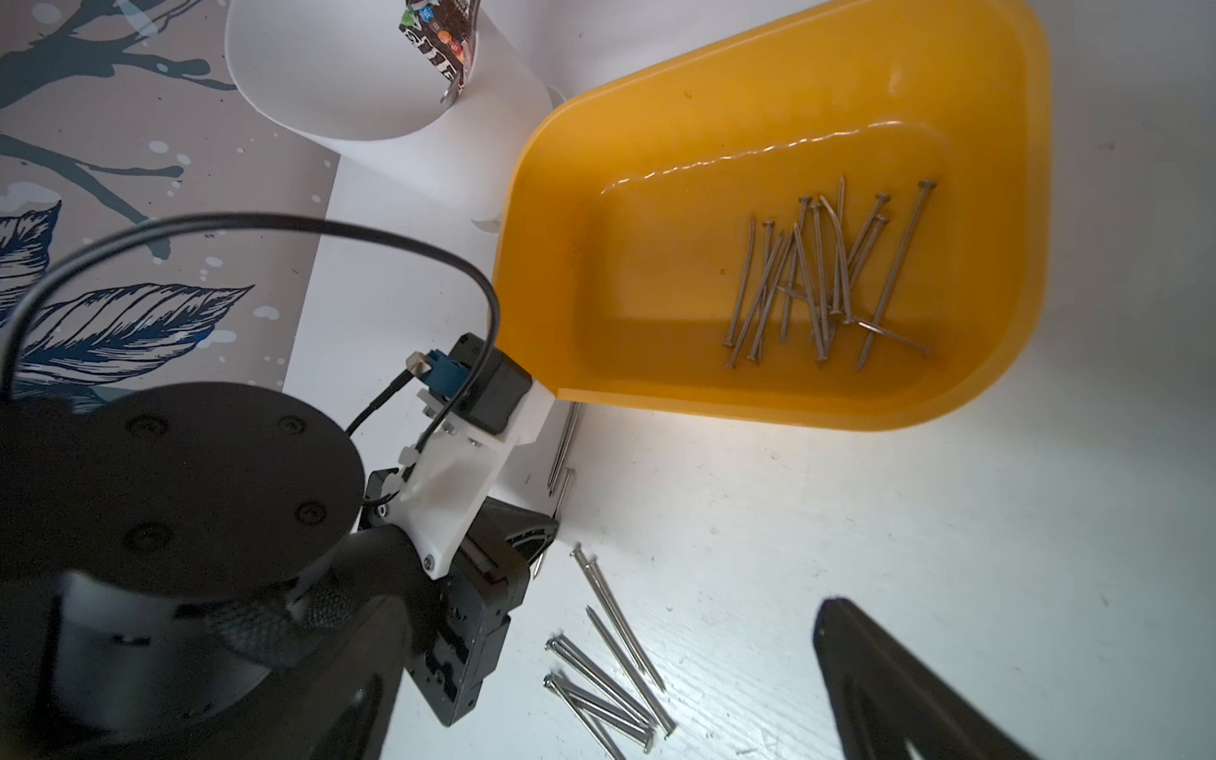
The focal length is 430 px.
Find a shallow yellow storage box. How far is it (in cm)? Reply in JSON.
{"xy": [893, 93], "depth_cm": 20.6}
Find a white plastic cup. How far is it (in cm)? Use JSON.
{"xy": [327, 67], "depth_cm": 26.9}
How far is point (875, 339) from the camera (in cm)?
20.4
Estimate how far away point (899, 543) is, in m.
0.190
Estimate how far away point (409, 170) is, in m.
0.265
